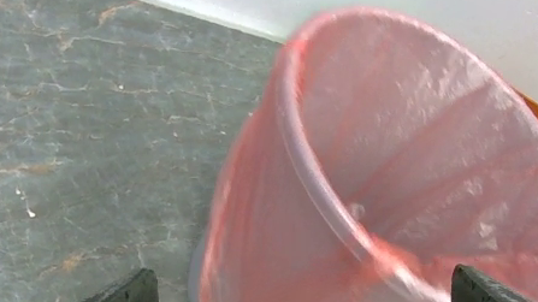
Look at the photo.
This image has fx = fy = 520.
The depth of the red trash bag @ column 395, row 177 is forty-seven centimetres.
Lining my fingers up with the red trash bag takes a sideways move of eight centimetres to the right.
